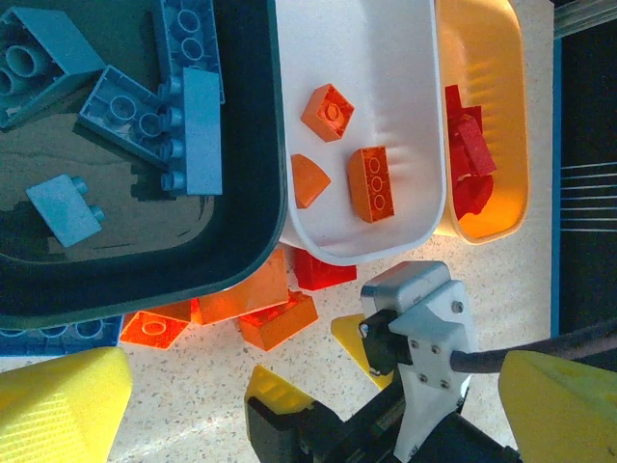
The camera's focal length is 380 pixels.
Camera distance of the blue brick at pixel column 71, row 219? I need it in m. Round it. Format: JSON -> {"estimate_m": 0.18}
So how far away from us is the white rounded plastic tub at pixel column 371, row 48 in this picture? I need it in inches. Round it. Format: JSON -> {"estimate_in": 13}
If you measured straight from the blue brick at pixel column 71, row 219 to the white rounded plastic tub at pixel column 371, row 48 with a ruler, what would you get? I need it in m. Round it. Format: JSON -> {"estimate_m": 0.28}
